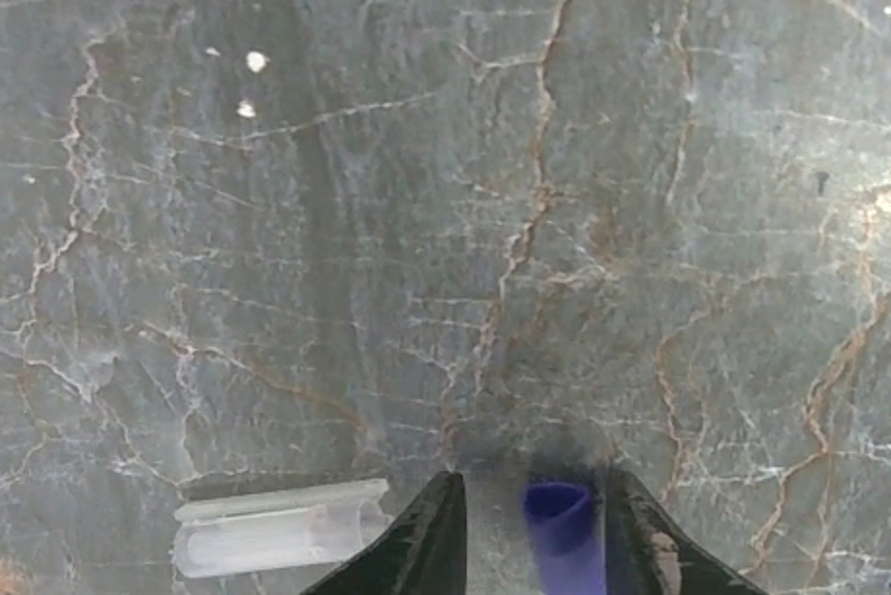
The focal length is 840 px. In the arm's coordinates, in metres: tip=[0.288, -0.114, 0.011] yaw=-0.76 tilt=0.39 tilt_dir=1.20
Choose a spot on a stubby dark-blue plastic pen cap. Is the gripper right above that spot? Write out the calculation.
Stubby dark-blue plastic pen cap: at (558, 502)
Where the gripper would land: (536, 483)
Gap right in the picture: about 0.004 m
Gap up in the picture: about -0.003 m
Picture right, in the arm's axes = (cos(yaw), sin(yaw)) = (cos(-0.76), sin(-0.76)) = (0.725, -0.689)
Picture up, in the arm's axes = (-sin(yaw), cos(yaw)) = (0.689, 0.725)
Move = gap right * picture right + gap up * picture up = 0.004 * (0.725, -0.689) + (-0.003) * (0.689, 0.725) = (0.001, -0.005) m
Target = tip + move = (0.288, -0.114) + (0.001, -0.005) = (0.289, -0.119) m
Distance to move = sqrt(0.001^2 + (-0.005)^2) = 0.005 m
Lined up (within 0.02 m)? 0.005 < 0.02, so yes
